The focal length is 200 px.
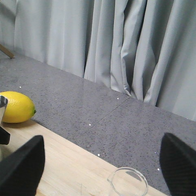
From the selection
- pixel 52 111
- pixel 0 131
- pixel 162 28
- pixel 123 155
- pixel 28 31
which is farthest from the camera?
pixel 28 31

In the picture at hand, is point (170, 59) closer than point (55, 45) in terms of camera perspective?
Yes

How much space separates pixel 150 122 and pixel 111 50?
0.882ft

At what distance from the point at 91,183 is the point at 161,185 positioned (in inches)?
5.12

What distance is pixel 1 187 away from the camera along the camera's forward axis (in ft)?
0.226

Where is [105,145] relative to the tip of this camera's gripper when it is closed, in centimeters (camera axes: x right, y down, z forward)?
(1.1, 7.3, 31.6)

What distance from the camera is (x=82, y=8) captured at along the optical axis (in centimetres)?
66.7

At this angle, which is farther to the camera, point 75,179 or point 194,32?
point 194,32

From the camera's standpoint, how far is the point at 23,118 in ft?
1.332

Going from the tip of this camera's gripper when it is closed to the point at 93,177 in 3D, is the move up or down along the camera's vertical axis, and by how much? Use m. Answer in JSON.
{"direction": "down", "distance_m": 0.101}

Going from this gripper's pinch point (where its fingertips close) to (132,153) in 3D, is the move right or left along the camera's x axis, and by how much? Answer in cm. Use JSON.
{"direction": "right", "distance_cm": 6.9}

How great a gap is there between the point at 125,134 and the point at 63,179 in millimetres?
201

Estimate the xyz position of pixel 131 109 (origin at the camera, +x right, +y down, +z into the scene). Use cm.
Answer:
(9.9, 3.4, 59.0)

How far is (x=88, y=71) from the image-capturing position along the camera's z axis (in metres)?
0.737

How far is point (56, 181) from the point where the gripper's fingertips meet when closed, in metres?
0.234

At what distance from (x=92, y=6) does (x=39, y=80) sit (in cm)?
30.7

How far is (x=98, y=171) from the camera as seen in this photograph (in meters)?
0.344

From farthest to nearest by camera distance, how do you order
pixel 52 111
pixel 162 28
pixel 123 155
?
pixel 162 28, pixel 52 111, pixel 123 155

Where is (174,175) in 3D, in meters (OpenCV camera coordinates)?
(0.037, 0.038, 0.097)

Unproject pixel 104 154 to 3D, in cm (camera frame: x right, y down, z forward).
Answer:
(1.3, 11.4, 40.9)

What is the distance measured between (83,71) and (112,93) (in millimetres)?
165

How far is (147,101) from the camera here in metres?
0.638

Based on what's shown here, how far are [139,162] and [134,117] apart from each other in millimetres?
172

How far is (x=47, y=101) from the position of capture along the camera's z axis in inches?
22.37

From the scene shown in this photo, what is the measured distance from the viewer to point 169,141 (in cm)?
10.1

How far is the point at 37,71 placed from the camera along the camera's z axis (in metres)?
0.749

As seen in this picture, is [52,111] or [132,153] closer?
[132,153]
